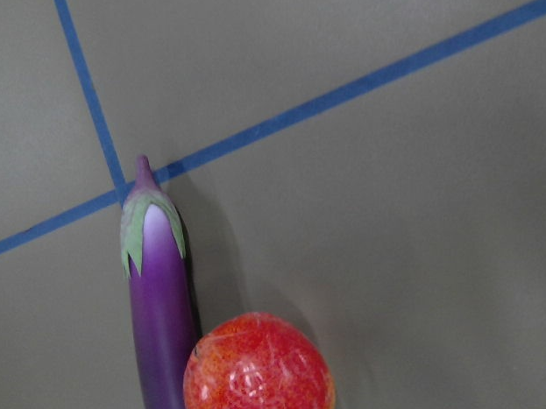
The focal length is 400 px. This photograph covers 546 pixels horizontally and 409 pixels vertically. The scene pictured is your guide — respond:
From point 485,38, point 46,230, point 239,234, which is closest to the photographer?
point 485,38

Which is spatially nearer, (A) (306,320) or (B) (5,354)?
(A) (306,320)

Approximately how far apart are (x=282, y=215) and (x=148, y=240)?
0.275 ft

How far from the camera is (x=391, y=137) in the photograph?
0.768ft

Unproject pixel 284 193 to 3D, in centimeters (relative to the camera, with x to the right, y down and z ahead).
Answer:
(0.7, -0.7, 25.4)

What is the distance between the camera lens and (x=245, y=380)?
0.617 feet

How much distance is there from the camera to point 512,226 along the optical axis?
0.711 ft

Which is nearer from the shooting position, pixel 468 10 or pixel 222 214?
pixel 468 10

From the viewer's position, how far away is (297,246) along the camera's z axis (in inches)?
9.92

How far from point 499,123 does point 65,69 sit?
29.8 centimetres

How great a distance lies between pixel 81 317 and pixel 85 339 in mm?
16

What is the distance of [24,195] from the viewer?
31.9 centimetres

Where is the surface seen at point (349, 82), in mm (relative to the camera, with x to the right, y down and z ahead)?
(45, -73, 241)

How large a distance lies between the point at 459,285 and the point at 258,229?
0.122 meters

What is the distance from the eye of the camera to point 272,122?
0.840ft

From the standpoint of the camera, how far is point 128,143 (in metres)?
0.289

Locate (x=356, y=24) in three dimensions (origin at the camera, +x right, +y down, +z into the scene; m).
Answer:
(0.049, -0.107, 0.240)

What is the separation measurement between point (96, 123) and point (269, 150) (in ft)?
0.444

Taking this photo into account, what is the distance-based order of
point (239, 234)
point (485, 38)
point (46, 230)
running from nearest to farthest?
point (485, 38) < point (239, 234) < point (46, 230)

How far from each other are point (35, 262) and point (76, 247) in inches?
1.66

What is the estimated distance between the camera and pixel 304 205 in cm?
25.0

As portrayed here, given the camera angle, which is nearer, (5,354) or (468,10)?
(468,10)

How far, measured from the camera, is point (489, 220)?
0.220m
